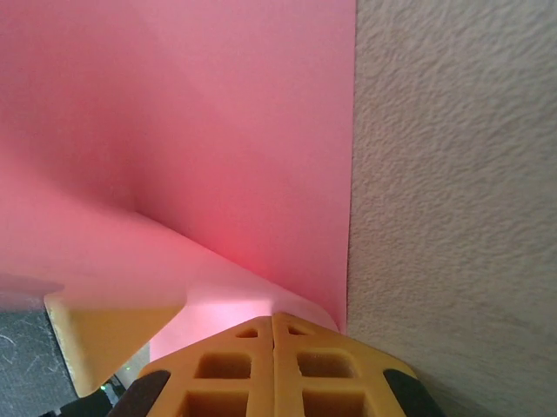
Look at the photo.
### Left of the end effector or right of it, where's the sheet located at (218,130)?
left

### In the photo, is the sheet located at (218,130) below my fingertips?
no

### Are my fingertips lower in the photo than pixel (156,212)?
yes

